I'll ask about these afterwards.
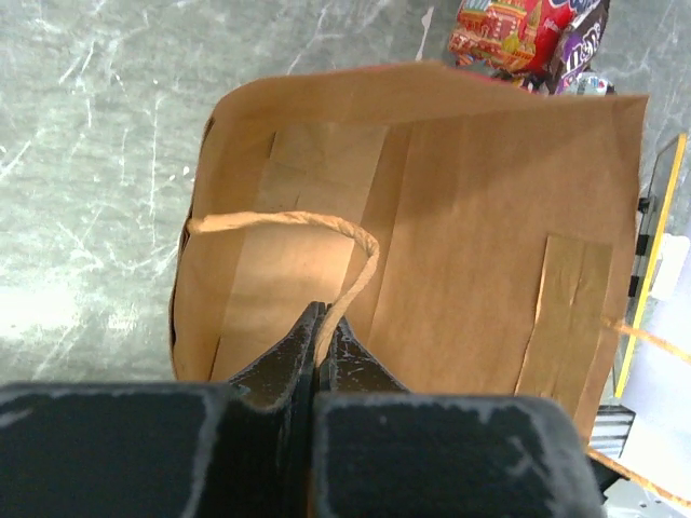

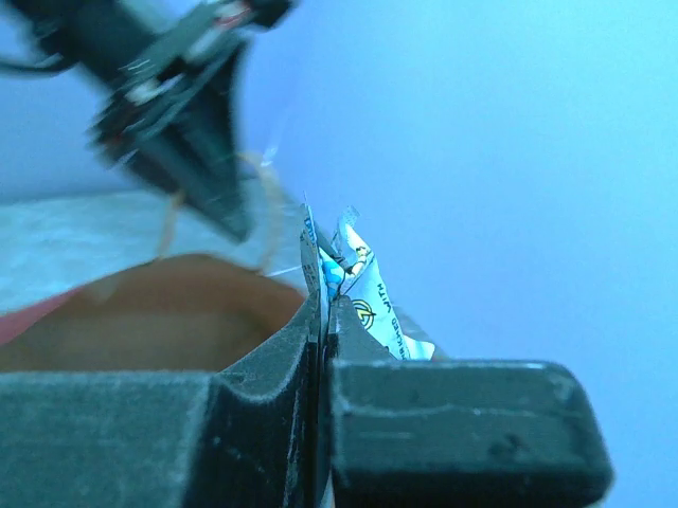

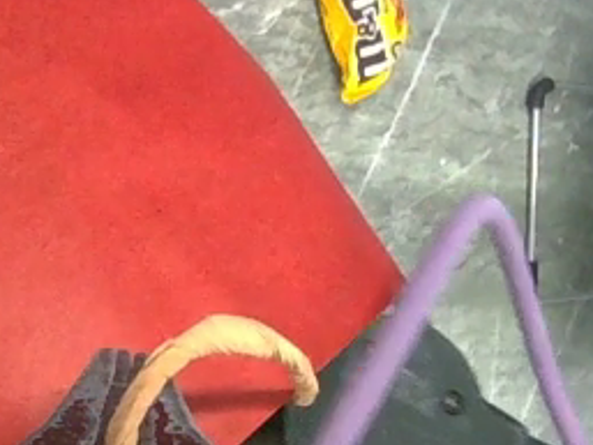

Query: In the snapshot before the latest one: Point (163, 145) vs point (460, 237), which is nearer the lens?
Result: Point (163, 145).
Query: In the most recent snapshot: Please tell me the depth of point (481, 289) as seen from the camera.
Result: 63.2 centimeters.
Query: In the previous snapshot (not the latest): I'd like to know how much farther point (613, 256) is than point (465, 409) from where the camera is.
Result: 56.6 centimeters.
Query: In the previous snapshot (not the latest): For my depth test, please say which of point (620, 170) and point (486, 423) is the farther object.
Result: Point (620, 170).
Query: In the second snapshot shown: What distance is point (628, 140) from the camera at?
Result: 55.8 centimeters.
